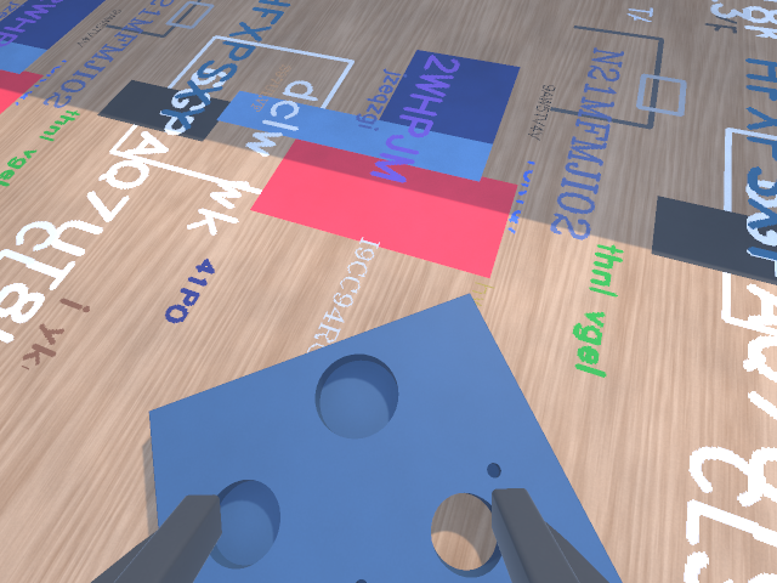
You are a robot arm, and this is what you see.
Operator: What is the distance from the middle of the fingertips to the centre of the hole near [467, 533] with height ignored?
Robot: Approx. 3.4 cm.
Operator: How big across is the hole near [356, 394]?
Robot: Approx. 3.5 cm.
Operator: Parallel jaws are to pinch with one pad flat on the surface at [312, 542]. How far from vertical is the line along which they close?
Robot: Approx. 0°.
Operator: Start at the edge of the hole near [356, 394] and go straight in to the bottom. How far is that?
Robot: Approx. 0.9 cm.
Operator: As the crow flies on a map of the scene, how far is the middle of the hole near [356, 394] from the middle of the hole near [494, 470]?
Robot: Approx. 6.0 cm.
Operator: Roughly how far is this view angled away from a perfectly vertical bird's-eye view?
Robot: Approx. 27°.
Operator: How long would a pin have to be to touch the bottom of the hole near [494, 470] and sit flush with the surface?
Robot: Approx. 0.5 cm.
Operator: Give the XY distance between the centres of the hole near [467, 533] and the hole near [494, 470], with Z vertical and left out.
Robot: Approx. 2.4 cm.
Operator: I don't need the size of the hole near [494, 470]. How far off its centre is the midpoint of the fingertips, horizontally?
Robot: Approx. 4.6 cm.
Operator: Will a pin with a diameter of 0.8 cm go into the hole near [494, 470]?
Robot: No.
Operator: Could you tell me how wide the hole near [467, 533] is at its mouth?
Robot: Approx. 2.6 cm.
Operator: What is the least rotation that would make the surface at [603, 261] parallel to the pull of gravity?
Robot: Approx. 90°.
